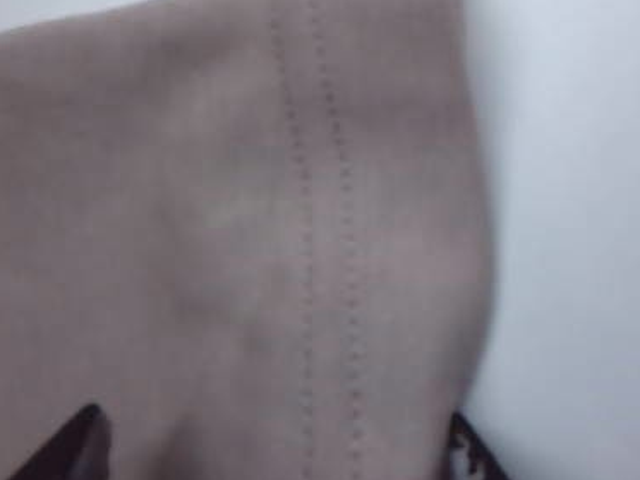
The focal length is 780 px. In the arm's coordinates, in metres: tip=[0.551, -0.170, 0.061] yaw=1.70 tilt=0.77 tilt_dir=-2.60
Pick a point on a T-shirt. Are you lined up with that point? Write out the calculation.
T-shirt: pixel (332, 270)
Where the gripper would land if lowered vertically: (296, 423)
Gap right in the image: about 0.004 m
Gap up in the image: about 0.020 m
Image right, in the arm's axes = (cos(yaw), sin(yaw)) = (cos(1.70), sin(1.70)) = (-0.129, 0.992)
Image up, in the arm's axes = (-sin(yaw), cos(yaw)) = (-0.992, -0.129)
Move = gap right * image right + gap up * image up = 0.004 * (-0.129, 0.992) + 0.020 * (-0.992, -0.129) = (-0.020, 0.001) m
Target = tip + move = (0.551, -0.170) + (-0.020, 0.001) = (0.531, -0.169) m
Distance to move = sqrt((-0.020)^2 + 0.001^2) = 0.02002 m
Lined up (within 0.02 m)? 0.02002 >= 0.02, so no
